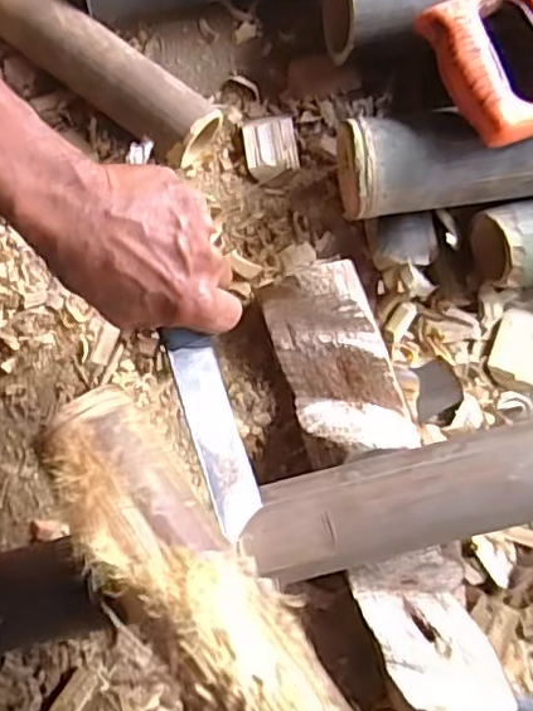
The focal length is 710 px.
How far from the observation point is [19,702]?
0.49 metres

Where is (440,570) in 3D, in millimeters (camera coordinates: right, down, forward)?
(108, 131, 495)

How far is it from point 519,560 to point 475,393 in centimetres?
11.4

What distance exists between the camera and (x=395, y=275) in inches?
21.33

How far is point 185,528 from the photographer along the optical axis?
38.6 cm

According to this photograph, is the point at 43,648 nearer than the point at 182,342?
No

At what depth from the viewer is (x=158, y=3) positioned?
511 millimetres

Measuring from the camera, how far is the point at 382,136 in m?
0.48

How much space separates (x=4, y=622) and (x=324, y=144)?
1.275 ft

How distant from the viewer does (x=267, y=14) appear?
0.57 m

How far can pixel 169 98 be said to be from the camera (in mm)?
485

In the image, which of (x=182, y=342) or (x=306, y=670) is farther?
(x=182, y=342)

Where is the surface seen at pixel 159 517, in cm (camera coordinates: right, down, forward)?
(-5.7, 8.1, 38.2)

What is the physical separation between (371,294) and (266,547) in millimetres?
211

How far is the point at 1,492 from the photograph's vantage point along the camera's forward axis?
1.643 ft

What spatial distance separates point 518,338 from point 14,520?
0.39 m

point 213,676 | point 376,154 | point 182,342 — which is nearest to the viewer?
point 213,676

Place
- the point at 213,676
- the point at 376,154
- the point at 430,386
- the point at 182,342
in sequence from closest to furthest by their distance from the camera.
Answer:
1. the point at 213,676
2. the point at 182,342
3. the point at 376,154
4. the point at 430,386

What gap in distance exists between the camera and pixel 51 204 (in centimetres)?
36.3

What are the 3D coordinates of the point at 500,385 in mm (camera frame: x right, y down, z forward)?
(169, 17, 552)

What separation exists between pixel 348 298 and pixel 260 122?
6.43 inches

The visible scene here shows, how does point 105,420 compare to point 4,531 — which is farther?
point 4,531

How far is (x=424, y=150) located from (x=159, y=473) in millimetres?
277
